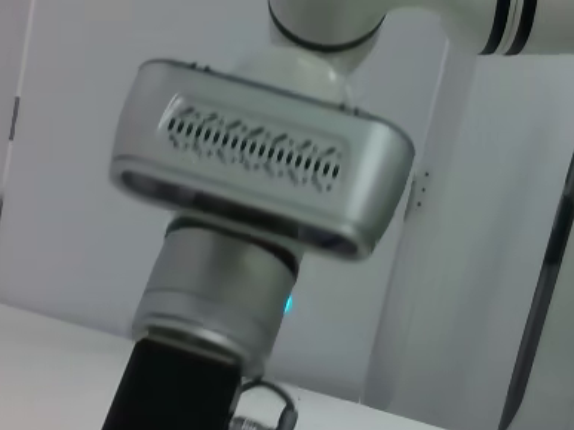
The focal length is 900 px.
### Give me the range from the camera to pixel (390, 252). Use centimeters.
83.8 centimeters

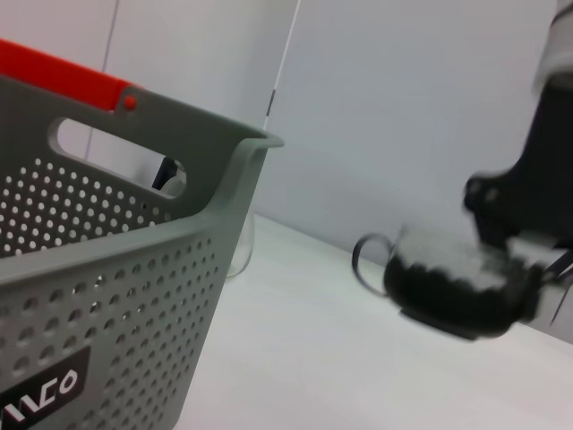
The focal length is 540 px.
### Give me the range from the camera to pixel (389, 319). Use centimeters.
61.4 centimeters

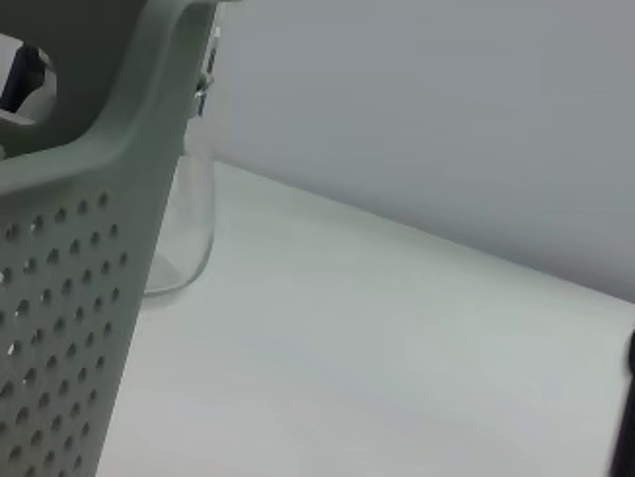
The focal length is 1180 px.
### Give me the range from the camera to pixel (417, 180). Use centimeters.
86.5 centimeters

